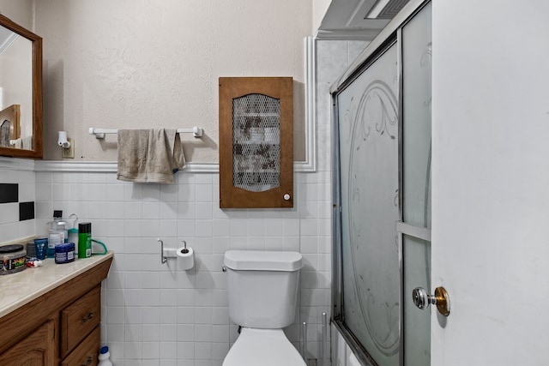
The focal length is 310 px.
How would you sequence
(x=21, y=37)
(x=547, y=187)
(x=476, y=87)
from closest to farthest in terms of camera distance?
(x=547, y=187) < (x=476, y=87) < (x=21, y=37)

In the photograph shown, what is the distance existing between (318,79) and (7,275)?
69.0 inches

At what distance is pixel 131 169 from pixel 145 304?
0.76m

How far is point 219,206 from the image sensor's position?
1.75 meters

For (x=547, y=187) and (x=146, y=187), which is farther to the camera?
(x=146, y=187)

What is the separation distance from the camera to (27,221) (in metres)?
1.70

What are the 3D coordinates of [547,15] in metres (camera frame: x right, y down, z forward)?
(0.35, -0.21, 0.40)

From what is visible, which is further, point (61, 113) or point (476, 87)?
point (61, 113)

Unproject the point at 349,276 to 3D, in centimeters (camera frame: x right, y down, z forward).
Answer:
(36, 45, 152)

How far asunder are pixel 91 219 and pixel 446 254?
1772 millimetres

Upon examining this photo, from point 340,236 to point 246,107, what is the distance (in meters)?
0.86

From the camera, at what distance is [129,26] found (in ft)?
5.77

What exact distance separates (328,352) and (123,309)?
3.83ft

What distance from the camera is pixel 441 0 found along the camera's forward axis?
647 mm

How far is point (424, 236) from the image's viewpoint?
823 mm

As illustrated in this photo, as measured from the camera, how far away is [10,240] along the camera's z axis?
5.20 feet

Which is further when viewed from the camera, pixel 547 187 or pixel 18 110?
pixel 18 110

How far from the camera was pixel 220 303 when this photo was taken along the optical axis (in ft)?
5.74

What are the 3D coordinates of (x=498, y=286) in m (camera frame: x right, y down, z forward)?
(0.34, 0.16, 0.48)

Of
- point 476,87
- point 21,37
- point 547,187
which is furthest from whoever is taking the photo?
point 21,37

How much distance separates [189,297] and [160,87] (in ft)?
3.89

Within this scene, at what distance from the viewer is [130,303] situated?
175 cm

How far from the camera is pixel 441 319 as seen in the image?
25.3 inches
